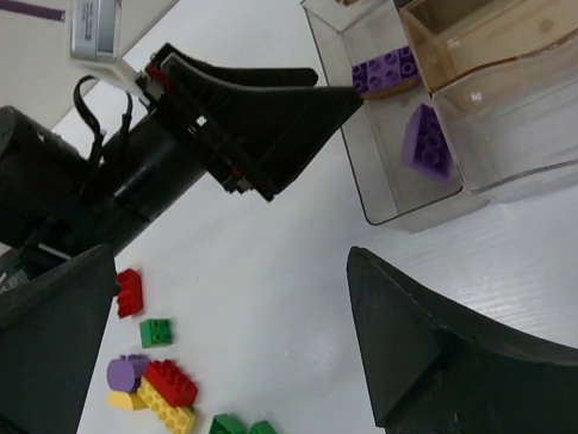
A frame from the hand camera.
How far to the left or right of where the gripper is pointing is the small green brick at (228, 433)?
14 millimeters to the left
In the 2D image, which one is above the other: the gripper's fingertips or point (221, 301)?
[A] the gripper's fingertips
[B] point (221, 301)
[A] the gripper's fingertips
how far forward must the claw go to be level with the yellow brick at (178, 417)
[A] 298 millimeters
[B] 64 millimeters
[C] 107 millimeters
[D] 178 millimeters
[B] 64 millimeters
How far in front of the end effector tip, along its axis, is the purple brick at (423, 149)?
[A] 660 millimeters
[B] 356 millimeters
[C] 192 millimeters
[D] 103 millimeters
[C] 192 millimeters
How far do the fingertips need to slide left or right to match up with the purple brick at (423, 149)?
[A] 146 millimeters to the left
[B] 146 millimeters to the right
[B] 146 millimeters to the right
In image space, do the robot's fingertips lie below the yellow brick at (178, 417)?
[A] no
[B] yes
[A] no
